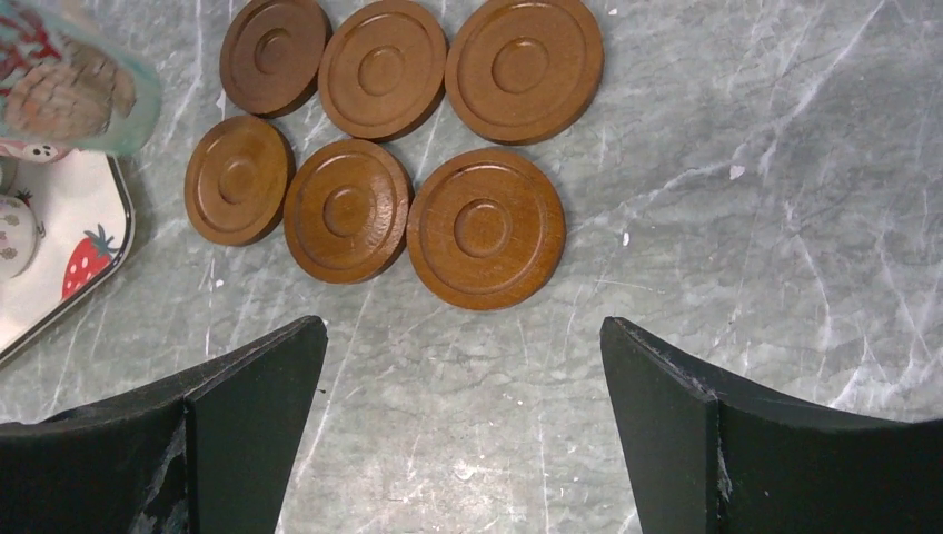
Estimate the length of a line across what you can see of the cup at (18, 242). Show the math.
Physical size ≈ 7.3 cm
Endpoints: (18, 200), (18, 274)
Size in pixels = 274 − 200 = 74 px
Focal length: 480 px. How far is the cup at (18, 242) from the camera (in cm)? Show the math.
Distance from the camera = focal length × physical size / size in pixels = 480 × 7.3 / 74 = 47.4 cm
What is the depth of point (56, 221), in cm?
47.6
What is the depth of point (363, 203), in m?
0.360
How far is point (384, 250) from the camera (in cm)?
34.5
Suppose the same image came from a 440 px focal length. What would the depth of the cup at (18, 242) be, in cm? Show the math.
Distance from the camera = focal length × physical size / size in pixels = 440 × 7.3 / 74 = 43.4 cm
